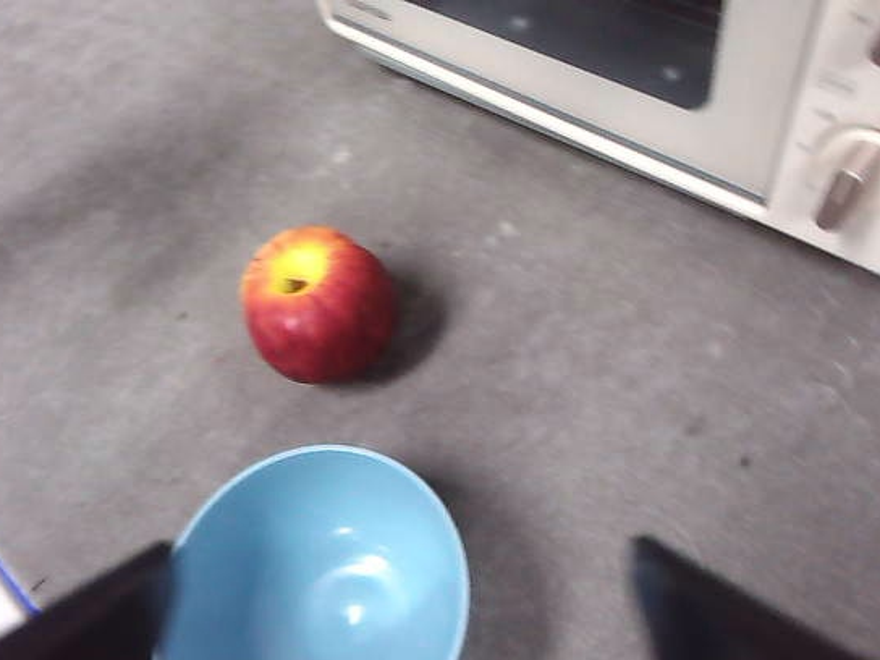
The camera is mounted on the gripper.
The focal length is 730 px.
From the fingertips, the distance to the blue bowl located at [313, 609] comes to 0.21 meters.
